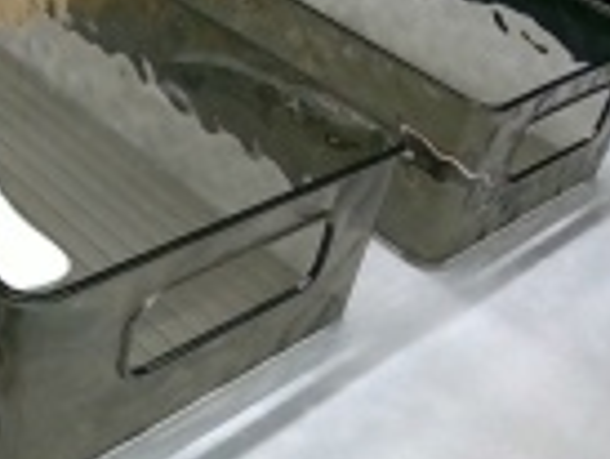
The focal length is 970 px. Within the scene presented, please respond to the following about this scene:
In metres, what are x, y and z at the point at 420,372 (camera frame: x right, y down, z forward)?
(0.040, 0.050, 0.344)

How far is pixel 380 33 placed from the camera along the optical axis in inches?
21.88

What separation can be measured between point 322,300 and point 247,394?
0.144 feet

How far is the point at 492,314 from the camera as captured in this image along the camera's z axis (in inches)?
15.01

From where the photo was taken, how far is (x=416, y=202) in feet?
1.27

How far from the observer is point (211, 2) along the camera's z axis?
425 millimetres

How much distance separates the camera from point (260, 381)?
12.67 inches

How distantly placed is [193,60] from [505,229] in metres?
0.16

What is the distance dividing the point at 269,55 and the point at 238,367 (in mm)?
113

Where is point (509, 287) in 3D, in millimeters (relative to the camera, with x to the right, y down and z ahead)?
(83, 24, 399)

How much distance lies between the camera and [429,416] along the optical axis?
327 millimetres

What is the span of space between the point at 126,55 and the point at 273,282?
119 millimetres

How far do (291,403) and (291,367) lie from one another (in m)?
0.02

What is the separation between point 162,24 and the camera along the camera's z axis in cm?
38.0

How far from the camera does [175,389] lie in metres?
0.29

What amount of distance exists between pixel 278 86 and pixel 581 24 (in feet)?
0.65

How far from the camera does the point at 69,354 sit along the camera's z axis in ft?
0.78

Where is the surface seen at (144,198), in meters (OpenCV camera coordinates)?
(-0.065, -0.013, 0.387)
